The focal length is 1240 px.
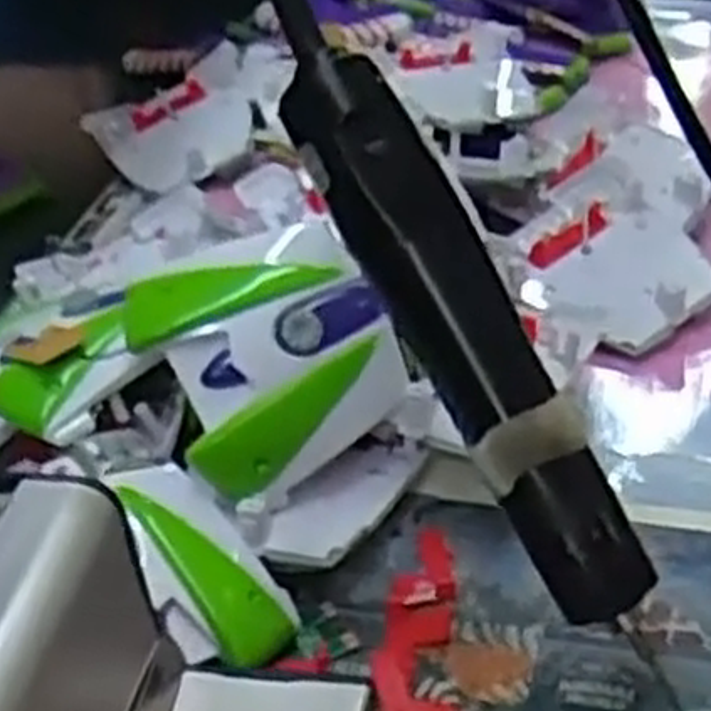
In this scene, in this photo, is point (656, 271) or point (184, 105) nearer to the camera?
point (656, 271)

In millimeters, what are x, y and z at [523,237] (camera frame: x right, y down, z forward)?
(84, -58, 617)

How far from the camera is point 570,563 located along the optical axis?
387 mm

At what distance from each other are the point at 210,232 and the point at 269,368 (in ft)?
0.657

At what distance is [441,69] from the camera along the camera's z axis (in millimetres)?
735

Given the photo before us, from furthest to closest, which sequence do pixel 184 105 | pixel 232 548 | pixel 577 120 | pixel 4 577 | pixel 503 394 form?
pixel 184 105, pixel 577 120, pixel 232 548, pixel 503 394, pixel 4 577

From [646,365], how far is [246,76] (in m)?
0.329

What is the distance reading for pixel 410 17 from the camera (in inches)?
31.86

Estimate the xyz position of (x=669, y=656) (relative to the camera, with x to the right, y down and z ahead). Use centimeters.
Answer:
(10.8, 10.3, 41.8)

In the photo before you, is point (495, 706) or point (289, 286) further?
point (289, 286)

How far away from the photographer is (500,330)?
39.3 centimetres

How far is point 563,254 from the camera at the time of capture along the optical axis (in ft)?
1.986

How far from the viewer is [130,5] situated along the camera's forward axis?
1170mm

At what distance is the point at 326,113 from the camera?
396mm

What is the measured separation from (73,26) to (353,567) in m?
0.878

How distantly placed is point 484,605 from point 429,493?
2.57 inches

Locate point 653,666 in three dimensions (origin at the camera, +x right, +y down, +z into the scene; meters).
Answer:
(0.101, 0.106, 0.414)

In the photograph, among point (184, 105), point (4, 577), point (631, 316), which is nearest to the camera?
point (4, 577)

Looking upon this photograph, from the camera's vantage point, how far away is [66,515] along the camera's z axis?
286mm

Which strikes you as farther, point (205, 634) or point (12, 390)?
point (12, 390)

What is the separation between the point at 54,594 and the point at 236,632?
6.17 inches

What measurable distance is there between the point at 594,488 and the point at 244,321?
144 millimetres

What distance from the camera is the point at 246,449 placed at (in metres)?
0.451
